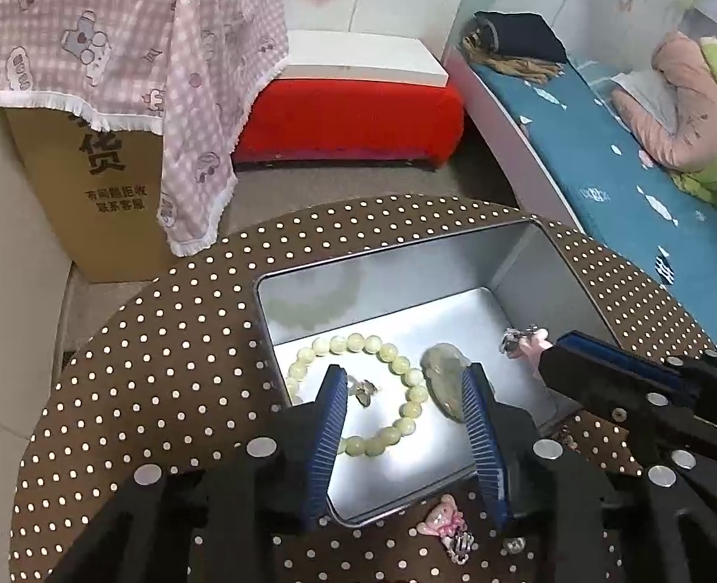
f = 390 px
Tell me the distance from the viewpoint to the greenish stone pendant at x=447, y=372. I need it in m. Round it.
Roughly 0.20 meters.
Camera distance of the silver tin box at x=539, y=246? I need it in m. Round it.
It's about 0.19 meters away.
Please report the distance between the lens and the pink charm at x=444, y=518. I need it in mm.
Its depth is about 160 millimeters.
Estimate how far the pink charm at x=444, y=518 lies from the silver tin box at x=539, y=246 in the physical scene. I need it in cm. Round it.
I get 15 centimeters.
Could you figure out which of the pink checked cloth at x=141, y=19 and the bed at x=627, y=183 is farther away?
The bed is farther.
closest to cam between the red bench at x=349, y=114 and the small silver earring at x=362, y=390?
The small silver earring sits closer.
